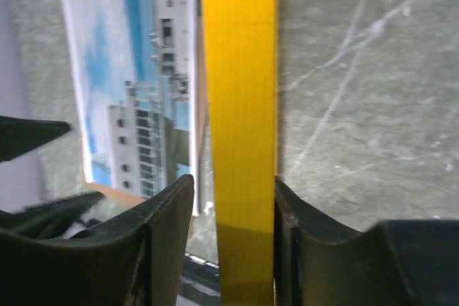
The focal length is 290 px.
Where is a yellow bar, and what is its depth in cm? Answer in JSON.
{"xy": [240, 5], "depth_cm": 8.5}
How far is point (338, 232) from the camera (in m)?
0.074
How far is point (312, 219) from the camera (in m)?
0.086
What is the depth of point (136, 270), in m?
0.073
